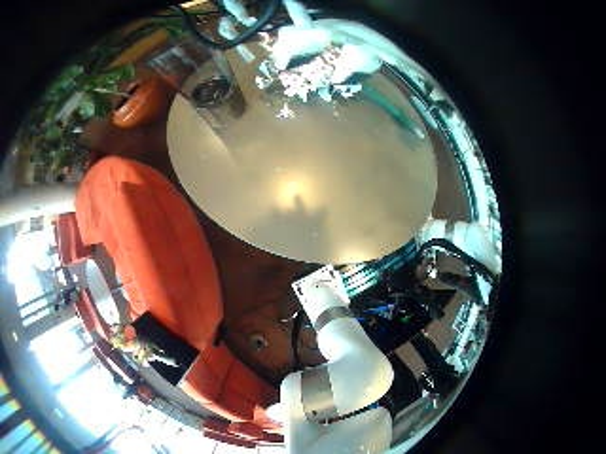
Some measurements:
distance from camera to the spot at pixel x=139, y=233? Around 58.2 centimetres.
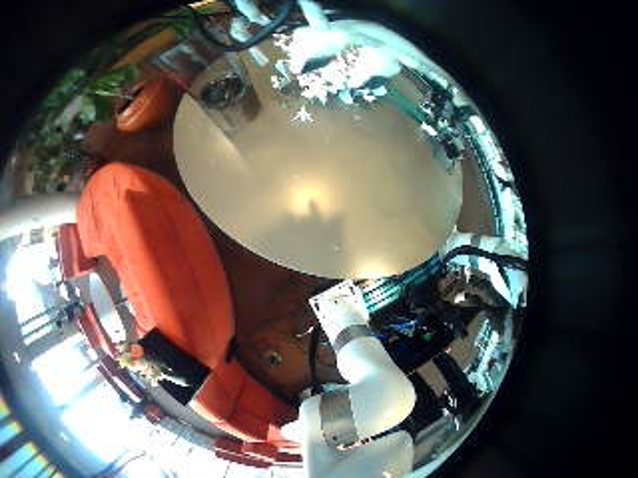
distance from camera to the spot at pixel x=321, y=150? Around 24.2 centimetres.
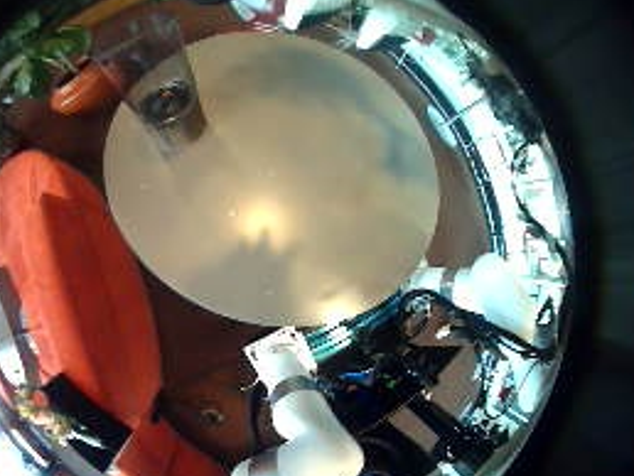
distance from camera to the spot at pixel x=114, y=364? Around 28.2 centimetres.
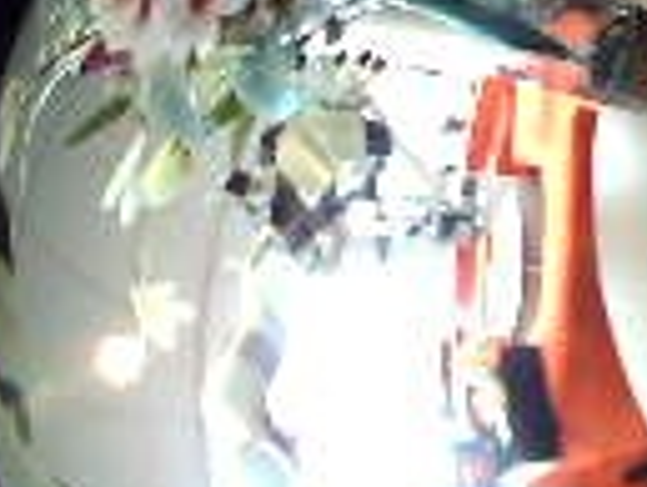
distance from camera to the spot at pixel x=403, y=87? Around 534.7 centimetres.
